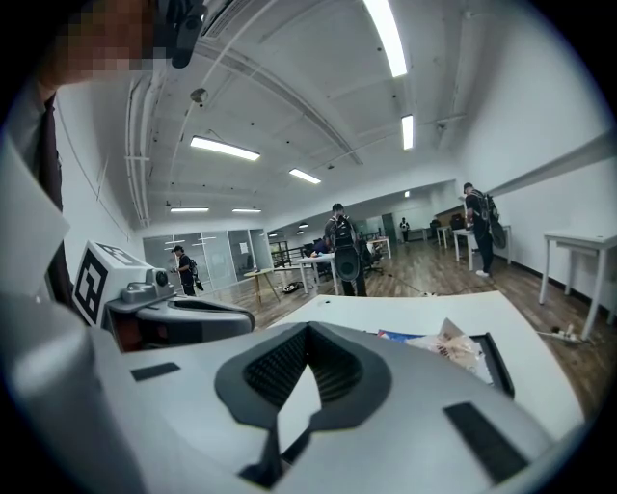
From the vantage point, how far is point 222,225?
4926 millimetres

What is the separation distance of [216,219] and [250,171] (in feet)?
8.200

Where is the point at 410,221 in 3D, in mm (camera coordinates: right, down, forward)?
(3601, -1055, 4613)

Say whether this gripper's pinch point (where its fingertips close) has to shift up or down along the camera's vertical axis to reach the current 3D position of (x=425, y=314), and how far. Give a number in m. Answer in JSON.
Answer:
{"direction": "down", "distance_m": 0.141}

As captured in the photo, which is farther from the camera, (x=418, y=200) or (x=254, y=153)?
(x=418, y=200)

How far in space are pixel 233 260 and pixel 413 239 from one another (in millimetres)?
6649

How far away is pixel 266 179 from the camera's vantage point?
4.079 m

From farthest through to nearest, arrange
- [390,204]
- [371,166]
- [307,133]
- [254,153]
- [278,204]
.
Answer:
[278,204] → [390,204] → [371,166] → [307,133] → [254,153]

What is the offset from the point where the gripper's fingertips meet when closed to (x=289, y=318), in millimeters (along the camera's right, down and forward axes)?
(-76, 220, 441)

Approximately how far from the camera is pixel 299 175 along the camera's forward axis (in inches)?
128.12

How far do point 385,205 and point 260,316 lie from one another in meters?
5.144

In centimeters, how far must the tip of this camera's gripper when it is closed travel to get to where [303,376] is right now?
26.3

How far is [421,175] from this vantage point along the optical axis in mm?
3189

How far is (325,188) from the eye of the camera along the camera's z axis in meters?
4.660

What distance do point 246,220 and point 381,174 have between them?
5066 millimetres

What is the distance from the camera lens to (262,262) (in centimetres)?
535.5

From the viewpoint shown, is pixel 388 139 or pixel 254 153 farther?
pixel 388 139

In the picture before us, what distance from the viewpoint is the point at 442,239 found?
4083 millimetres

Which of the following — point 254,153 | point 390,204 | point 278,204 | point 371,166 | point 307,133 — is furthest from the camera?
point 278,204

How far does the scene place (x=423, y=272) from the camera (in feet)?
8.387

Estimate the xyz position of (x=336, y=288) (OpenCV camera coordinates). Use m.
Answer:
(0.488, 0.710, 2.617)

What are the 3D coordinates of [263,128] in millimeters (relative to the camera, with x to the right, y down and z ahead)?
(-869, -2260, 2167)

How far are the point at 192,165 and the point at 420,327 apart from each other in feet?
14.015

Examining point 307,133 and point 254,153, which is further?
point 307,133

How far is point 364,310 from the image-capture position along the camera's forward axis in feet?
1.640

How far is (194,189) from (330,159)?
398.5 cm

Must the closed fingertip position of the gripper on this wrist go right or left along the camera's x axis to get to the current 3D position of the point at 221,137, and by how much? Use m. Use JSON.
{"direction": "left", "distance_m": 1.652}
